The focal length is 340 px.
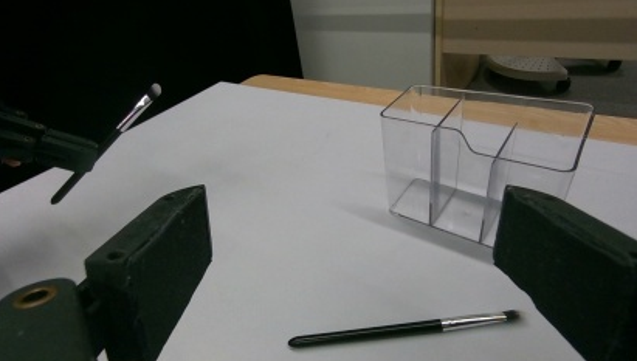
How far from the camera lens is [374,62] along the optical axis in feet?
5.368

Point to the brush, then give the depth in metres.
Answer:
[397,329], 0.219 metres

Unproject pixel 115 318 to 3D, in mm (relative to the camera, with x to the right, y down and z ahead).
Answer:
(-37, 25, 61)

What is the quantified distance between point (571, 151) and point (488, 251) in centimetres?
9.2

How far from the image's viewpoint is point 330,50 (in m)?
1.735

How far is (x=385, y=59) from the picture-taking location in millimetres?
1594

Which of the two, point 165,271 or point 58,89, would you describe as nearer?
point 165,271

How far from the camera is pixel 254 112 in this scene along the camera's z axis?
0.550 metres

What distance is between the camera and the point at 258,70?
1.685 meters

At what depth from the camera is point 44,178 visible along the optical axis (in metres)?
0.490

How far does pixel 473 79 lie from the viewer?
1.887 m

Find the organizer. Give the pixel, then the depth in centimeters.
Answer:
(482, 160), 21.8 centimeters

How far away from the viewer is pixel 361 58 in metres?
1.658

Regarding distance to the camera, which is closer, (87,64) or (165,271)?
(165,271)

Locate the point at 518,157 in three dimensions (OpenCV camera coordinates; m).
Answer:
(0.155, -0.018, 0.258)

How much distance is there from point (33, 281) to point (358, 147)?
359 mm

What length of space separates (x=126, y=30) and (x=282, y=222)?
118.3 centimetres

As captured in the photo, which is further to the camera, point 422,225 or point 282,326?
point 422,225

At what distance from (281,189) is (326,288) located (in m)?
0.142
